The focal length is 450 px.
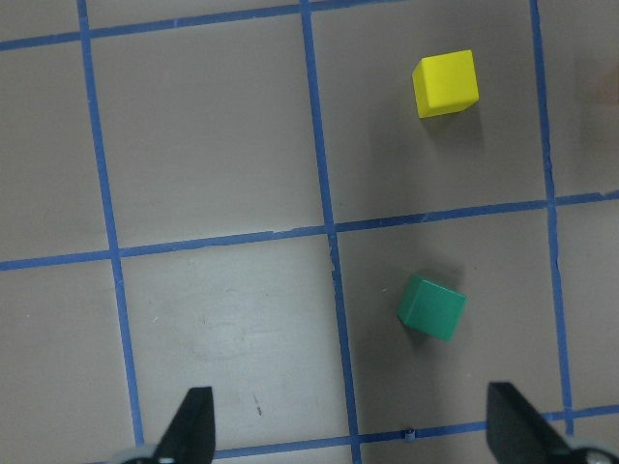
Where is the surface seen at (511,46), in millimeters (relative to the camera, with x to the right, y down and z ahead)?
(213, -200, 479)

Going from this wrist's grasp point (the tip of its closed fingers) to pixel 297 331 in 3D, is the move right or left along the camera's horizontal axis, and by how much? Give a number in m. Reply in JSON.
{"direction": "left", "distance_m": 0.029}

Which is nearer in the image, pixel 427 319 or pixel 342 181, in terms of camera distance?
pixel 427 319

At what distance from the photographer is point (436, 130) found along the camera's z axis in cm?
48.4

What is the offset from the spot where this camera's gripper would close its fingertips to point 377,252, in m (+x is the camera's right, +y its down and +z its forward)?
(0.059, -0.037, 0.331)

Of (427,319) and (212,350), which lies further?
(212,350)

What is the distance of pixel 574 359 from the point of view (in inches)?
19.53

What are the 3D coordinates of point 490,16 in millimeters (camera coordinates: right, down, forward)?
(191, -232, 478)

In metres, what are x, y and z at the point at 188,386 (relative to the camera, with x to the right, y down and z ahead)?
(-0.138, 0.170, 0.499)

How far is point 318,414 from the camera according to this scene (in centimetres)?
50.0

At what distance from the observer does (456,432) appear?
0.501 metres

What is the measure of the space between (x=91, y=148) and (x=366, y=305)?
0.345 m

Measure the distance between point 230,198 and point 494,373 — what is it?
35.0cm

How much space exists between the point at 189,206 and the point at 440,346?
31.6 centimetres

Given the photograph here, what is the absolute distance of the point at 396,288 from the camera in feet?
1.617

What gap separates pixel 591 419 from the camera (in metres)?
0.500

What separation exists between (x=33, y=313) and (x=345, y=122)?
403 millimetres

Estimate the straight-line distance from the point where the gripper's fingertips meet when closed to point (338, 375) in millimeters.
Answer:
353

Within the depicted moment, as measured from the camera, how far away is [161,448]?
0.111 metres

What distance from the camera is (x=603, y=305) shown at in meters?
0.493

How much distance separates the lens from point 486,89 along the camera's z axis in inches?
18.96

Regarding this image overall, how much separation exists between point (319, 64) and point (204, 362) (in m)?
0.349

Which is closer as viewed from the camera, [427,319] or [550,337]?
[427,319]

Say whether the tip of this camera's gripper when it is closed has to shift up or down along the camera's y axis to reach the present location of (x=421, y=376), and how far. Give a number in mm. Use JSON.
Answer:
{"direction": "down", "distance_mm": 101}
